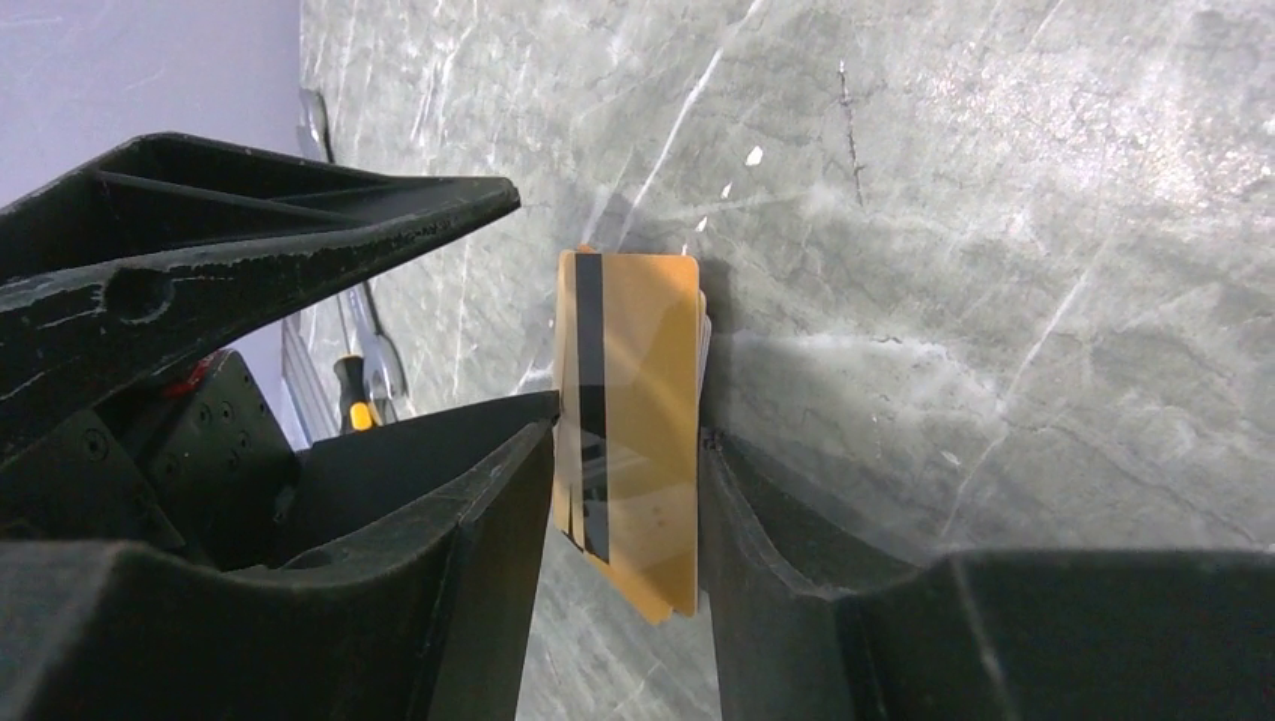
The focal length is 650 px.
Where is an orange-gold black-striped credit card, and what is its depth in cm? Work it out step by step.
Location: (630, 326)
Opposite edges: (621, 592), (634, 255)
Size in pixels = √((634 - 621)² + (592 - 255)²) = 337 px
Actual size ≈ 8.7 cm
Depth = focal length · actual size / size in pixels = 650 · 8.7 / 337 = 16.8 cm
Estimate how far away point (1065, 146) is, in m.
0.089
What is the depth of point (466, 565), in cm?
7.7
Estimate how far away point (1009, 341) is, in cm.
9.9
